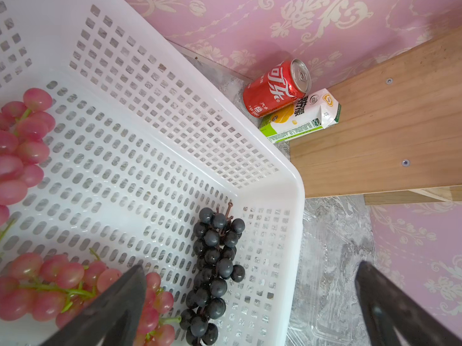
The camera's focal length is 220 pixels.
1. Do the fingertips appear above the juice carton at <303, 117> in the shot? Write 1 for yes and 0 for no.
0
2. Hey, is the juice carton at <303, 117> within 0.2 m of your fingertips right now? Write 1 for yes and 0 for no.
0
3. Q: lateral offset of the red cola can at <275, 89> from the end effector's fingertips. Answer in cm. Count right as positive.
4
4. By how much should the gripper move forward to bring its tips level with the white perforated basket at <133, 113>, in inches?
7
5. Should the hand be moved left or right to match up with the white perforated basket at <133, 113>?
left
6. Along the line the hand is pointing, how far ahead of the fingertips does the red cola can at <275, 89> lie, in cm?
29
